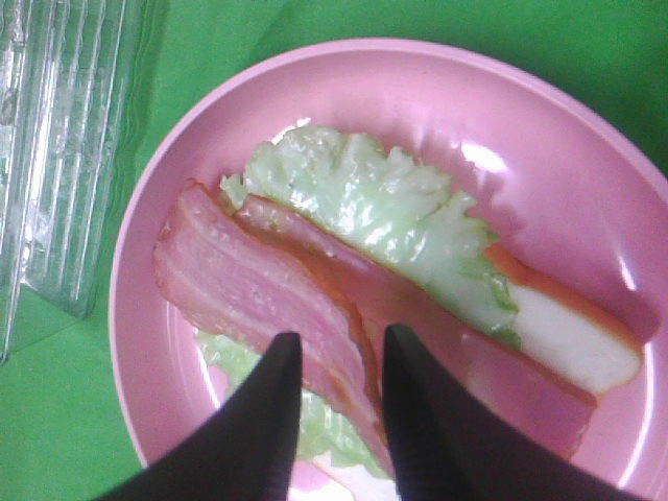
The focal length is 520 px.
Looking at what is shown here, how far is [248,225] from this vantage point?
6.89 inches

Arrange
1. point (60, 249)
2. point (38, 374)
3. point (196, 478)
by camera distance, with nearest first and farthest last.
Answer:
point (196, 478)
point (60, 249)
point (38, 374)

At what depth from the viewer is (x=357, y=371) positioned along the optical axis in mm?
150

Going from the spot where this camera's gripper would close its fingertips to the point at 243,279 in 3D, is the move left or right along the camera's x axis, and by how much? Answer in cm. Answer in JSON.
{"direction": "left", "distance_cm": 3.1}

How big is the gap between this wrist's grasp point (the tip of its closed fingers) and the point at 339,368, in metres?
0.037

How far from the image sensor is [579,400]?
0.464ft

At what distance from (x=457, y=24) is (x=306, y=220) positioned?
8.1 centimetres

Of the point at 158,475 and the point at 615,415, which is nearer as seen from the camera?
the point at 158,475

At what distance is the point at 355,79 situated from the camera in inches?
6.71

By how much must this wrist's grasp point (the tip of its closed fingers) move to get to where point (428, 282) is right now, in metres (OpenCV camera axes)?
(0.027, -0.017, 0.033)

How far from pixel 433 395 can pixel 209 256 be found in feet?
0.377

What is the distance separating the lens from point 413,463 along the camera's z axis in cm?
8.9

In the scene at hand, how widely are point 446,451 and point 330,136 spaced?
0.368 ft

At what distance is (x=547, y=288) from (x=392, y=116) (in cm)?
7.4

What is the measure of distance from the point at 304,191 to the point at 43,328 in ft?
0.621

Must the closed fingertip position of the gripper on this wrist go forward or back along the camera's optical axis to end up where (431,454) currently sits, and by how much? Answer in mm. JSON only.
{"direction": "back", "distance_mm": 46}

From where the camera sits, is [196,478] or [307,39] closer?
[196,478]

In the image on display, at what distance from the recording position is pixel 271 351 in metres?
0.105

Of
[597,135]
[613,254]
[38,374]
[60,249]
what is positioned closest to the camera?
[597,135]

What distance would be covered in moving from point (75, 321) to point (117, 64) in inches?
5.06

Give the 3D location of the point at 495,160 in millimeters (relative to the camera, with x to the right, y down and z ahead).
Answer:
(51, -23, 167)

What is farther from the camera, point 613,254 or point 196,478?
point 613,254

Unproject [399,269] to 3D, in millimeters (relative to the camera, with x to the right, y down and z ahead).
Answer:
(20, 11, 157)

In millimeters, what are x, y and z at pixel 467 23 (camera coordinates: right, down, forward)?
(43, -67, 170)

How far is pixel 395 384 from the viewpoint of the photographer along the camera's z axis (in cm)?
10.2

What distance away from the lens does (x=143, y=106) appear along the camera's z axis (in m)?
0.228

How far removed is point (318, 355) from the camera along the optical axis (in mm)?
164
